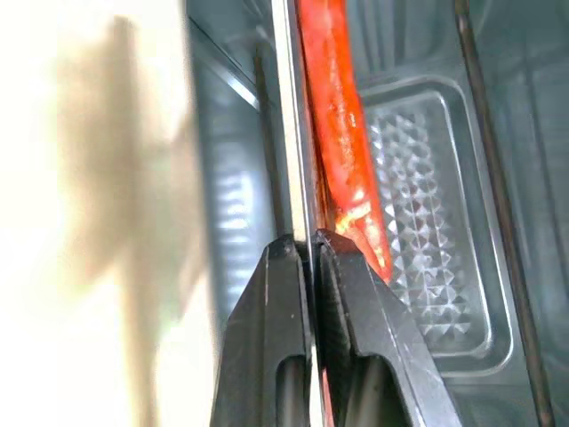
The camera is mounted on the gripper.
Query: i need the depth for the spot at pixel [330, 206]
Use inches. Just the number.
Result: 4.3
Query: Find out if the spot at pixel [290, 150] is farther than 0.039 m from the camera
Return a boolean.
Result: True
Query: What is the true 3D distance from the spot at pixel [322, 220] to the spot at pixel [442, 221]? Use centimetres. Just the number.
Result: 21.5
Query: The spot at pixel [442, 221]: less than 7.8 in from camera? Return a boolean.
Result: False
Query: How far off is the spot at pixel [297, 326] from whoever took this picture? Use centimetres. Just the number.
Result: 6.3
